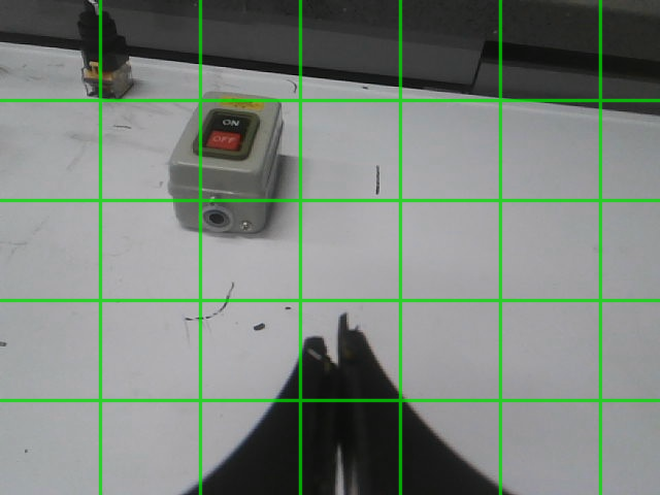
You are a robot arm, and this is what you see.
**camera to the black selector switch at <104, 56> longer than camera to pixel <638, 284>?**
Yes

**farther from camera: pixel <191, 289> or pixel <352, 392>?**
Pixel <191, 289>

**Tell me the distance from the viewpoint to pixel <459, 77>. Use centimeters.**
Roughly 51.1 centimeters

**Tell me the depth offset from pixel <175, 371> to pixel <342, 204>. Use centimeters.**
Roughly 11.4 centimeters

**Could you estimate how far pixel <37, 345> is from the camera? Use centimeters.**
Roughly 25.4 centimeters

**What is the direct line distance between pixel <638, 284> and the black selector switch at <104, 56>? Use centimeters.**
Roughly 43.1 centimeters

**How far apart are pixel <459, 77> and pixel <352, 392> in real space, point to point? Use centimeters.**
Roughly 48.1 centimeters

